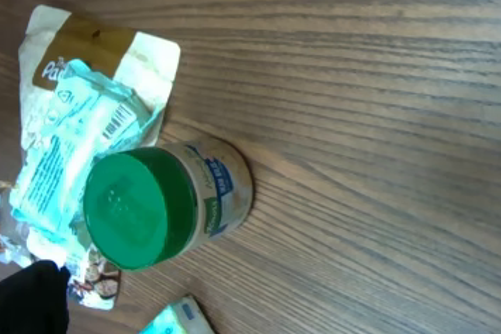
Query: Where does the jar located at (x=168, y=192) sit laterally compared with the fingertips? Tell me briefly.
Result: For the jar located at (x=168, y=192): 0.074 m left.
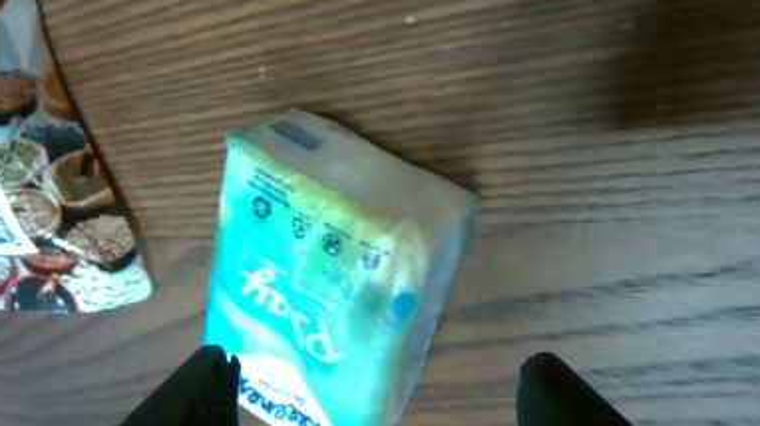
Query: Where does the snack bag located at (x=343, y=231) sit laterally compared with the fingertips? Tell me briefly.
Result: For the snack bag located at (x=343, y=231): 0.010 m left.
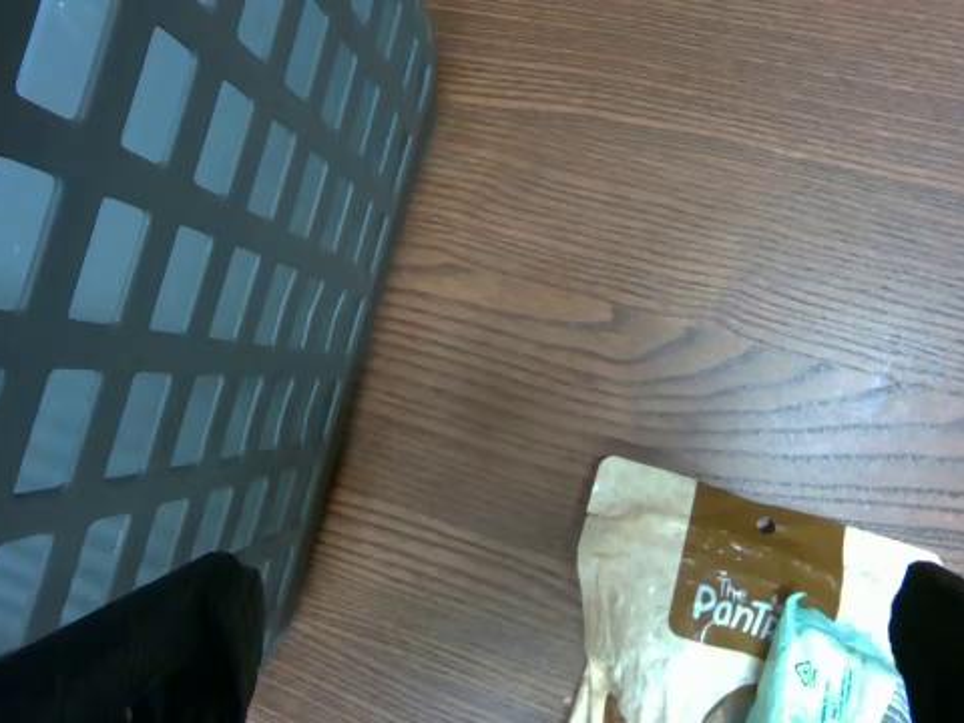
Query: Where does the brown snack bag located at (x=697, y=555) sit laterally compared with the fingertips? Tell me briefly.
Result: For the brown snack bag located at (x=697, y=555): 0.056 m right.
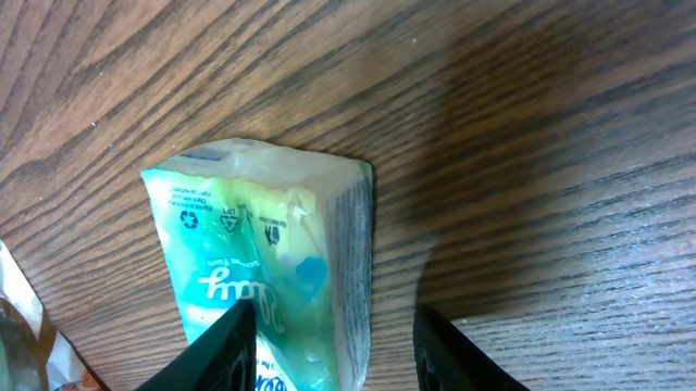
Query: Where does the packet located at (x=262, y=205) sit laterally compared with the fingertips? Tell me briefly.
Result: For the packet located at (x=262, y=205): 0.017 m left.
